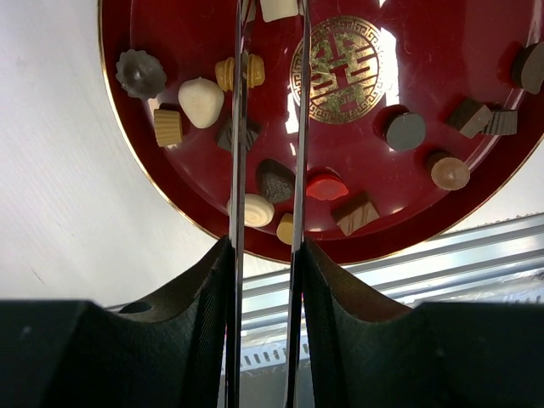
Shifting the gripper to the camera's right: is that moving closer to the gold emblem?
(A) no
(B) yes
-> (B) yes
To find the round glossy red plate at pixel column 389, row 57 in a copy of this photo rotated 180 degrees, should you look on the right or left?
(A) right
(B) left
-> (B) left
